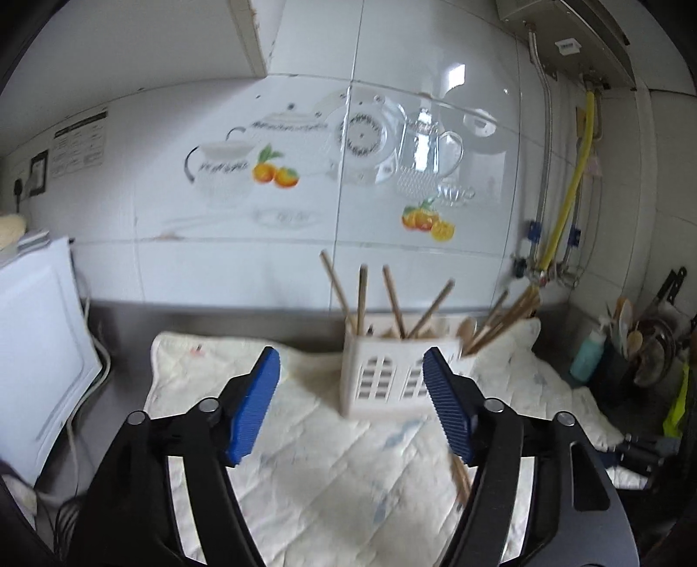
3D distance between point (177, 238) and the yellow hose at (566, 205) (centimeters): 70.9
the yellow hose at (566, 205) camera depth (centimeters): 39.7
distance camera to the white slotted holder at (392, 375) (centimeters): 32.4
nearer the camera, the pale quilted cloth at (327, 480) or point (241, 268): pale quilted cloth at (327, 480)
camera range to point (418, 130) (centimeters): 35.8
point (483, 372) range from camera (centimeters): 47.1
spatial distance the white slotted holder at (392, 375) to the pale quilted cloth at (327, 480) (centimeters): 15.7
